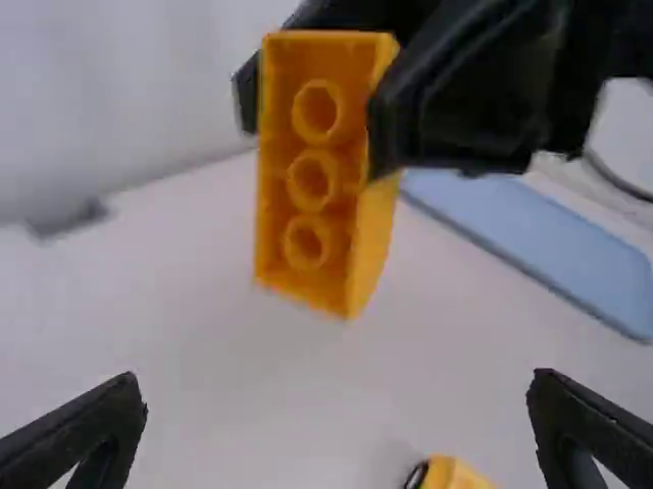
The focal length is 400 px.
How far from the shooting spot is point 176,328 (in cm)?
29.3

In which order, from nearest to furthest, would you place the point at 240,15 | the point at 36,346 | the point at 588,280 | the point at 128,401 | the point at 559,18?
the point at 128,401, the point at 559,18, the point at 36,346, the point at 240,15, the point at 588,280

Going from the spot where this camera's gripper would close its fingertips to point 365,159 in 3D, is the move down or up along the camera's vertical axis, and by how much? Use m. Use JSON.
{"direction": "up", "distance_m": 0.054}

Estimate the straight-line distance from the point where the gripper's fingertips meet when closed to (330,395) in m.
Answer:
0.21

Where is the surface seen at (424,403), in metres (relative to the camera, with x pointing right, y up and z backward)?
(0.071, -0.123, -0.313)

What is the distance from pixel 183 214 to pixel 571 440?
1.236ft

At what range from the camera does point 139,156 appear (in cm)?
41.0

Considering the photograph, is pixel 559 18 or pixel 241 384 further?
pixel 241 384

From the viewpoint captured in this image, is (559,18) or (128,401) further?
(559,18)

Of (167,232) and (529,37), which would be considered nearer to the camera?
(529,37)

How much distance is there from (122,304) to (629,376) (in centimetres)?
49.8

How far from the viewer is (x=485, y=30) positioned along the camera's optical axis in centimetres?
9.0

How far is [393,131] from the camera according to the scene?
7.8 centimetres

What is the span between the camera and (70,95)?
0.32 m

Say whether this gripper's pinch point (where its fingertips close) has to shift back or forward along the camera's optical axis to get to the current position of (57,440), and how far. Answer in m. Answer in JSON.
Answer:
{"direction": "back", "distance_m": 0.028}

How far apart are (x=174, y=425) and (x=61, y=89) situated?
0.899 feet

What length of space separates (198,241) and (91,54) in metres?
0.17

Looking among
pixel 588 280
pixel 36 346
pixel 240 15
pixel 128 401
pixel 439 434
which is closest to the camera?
pixel 128 401

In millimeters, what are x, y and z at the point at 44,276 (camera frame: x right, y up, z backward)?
(-214, -21, -291)

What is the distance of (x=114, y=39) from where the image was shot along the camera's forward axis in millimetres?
326

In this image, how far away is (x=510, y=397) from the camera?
1.138 ft

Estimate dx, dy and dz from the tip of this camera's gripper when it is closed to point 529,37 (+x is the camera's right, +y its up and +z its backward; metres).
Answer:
(0.055, 0.095, -0.017)

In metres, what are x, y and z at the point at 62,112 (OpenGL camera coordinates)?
(-0.224, 0.112, -0.324)

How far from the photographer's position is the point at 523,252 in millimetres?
544

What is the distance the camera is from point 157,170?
440 millimetres

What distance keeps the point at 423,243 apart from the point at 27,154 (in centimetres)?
40.4

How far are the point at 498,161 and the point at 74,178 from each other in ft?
1.25
